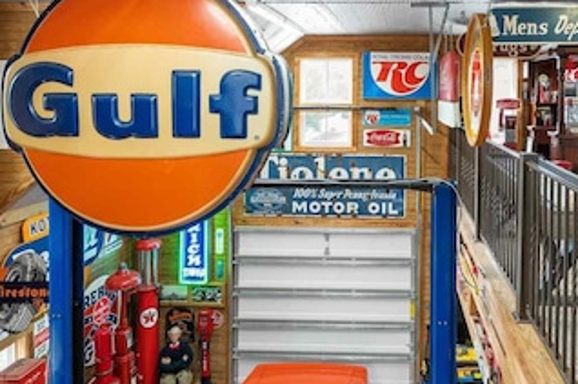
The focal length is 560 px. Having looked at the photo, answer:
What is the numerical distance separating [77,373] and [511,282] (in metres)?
3.15

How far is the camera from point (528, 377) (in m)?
3.23

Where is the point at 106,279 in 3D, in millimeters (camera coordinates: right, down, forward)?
(-2775, 1299, 9640)

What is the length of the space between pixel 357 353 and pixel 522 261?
22.4 feet

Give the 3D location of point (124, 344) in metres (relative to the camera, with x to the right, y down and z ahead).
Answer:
(-2.41, 2.25, 9.45)

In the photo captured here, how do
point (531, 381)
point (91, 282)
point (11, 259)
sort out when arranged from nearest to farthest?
point (531, 381), point (11, 259), point (91, 282)

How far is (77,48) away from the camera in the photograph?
81.6 inches

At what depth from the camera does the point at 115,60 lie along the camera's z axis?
80.1 inches

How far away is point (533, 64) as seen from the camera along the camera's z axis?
884cm

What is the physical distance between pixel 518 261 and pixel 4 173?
5.80 m

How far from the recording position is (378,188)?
98.6 inches

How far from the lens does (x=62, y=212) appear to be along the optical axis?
2246 millimetres

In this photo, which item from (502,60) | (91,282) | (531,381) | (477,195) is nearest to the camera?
(531,381)

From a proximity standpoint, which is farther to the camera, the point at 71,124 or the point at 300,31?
the point at 300,31

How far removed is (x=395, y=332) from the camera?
9977 mm

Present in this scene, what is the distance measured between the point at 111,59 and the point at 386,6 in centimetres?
529

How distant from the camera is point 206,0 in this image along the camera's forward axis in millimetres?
2048

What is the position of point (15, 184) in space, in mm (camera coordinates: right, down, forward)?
(-3042, -135, 7008)

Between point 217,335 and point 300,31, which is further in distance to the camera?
point 217,335

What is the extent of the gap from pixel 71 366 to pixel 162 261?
27.7ft

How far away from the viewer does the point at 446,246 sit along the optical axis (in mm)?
2353

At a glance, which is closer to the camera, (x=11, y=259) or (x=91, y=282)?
(x=11, y=259)

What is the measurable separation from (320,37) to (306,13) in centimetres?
240
